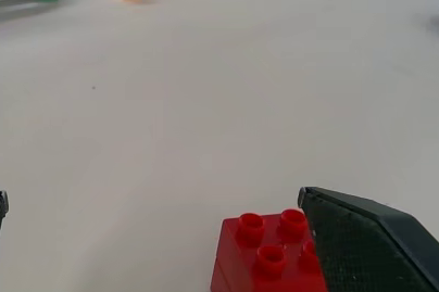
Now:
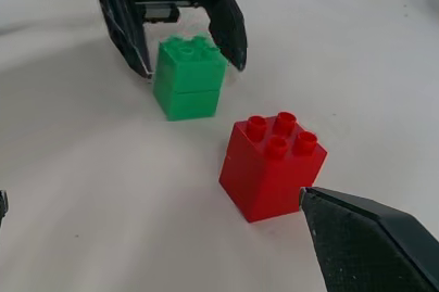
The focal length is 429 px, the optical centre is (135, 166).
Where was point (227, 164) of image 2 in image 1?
[219, 270]
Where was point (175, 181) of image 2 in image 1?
[157, 283]
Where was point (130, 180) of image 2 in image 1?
[103, 276]
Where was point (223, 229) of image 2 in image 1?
out of view
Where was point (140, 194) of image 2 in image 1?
out of view
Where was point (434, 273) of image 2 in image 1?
on the gripper
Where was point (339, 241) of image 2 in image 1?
on the gripper
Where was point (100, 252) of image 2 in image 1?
out of view
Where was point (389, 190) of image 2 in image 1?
out of view
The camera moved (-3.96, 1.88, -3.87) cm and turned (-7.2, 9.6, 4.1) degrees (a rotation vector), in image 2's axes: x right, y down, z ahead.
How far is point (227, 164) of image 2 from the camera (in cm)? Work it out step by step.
Match in image 1: (219, 270)
Lens distortion: small
Without the rotation = (219, 270) rotated by (7.2, -9.6, -4.1) degrees = (150, 209)
Shift in x = 150 − 227 = -77 px
Pixels from centre = 150 − 135 = 15 px
Depth = (focal length × move right − pixels from centre × move ahead) / shift = (429 × (-3.96) − 15 × (-3.87)) / (-77) = (-1698.84 − (-58.05)) / (-77) = -1640.79 / (-77) = 21.3 cm
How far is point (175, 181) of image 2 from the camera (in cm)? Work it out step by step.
Match in image 1: (157, 283)
Lens distortion: small
Without the rotation = (157, 283) rotated by (7.2, -9.6, -4.1) degrees = (91, 228)
Shift in x = 91 − 175 = -84 px
Pixels from centre = 91 − 135 = -44 px
Depth = (focal length × move right − pixels from centre × move ahead) / shift = (429 × (-3.96) − (-44) × (-3.87)) / (-84) = (-1698.84 − 170.28) / (-84) = -1869.12 / (-84) = 22.3 cm
